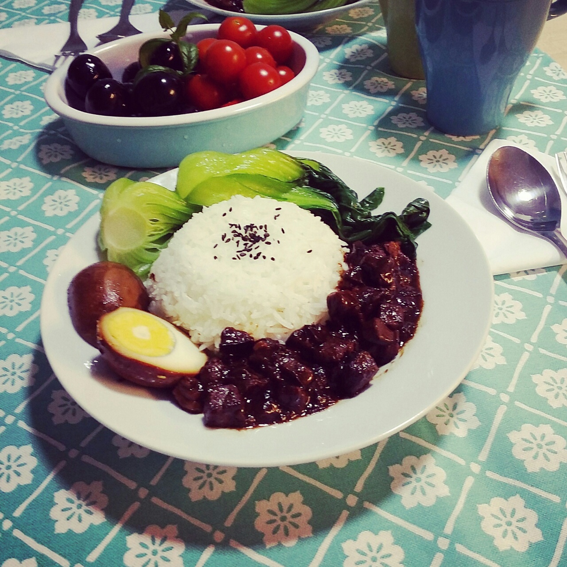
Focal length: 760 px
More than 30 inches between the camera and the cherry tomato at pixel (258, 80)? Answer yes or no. no
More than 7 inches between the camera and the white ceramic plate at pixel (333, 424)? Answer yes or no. yes
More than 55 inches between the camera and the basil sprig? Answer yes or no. no
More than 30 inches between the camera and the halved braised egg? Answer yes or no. no
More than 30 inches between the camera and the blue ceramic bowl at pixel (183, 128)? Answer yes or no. no
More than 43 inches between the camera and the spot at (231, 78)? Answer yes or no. no
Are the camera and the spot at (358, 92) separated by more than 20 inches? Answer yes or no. yes
